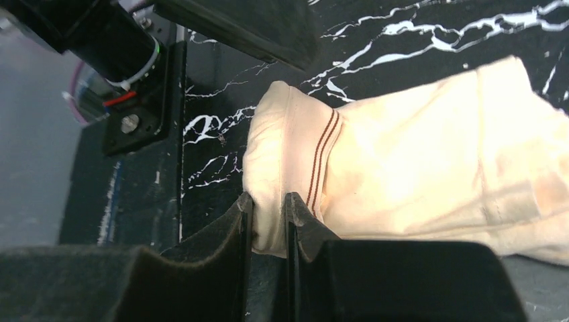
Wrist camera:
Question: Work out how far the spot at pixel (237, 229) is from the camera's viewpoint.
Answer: about 3.7 inches

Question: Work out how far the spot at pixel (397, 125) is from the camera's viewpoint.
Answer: about 6.2 inches

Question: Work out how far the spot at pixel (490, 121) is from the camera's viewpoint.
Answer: about 5.5 inches

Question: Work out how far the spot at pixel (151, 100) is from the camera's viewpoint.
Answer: about 10.8 inches

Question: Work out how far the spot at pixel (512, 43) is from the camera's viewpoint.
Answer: about 6.8 inches

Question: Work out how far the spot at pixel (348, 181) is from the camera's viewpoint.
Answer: about 6.0 inches

